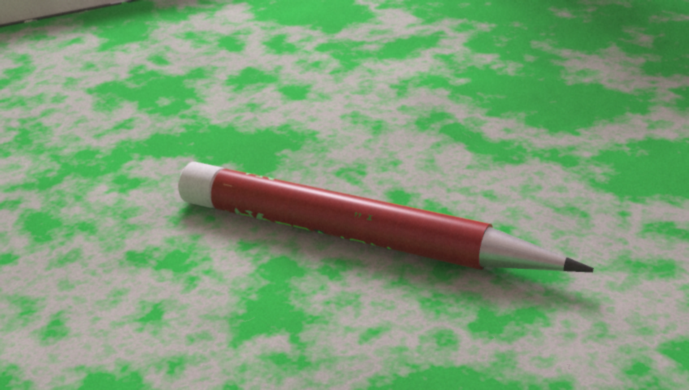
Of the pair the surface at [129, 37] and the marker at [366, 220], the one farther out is the surface at [129, 37].
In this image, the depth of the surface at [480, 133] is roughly 34.3 centimetres.
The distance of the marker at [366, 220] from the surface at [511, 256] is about 4.4 centimetres.
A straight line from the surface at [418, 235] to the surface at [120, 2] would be 27.7 centimetres long.
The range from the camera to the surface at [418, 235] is 27.0 centimetres.
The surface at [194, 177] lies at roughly 30.2 centimetres from the camera.
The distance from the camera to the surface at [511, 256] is 26.2 centimetres.
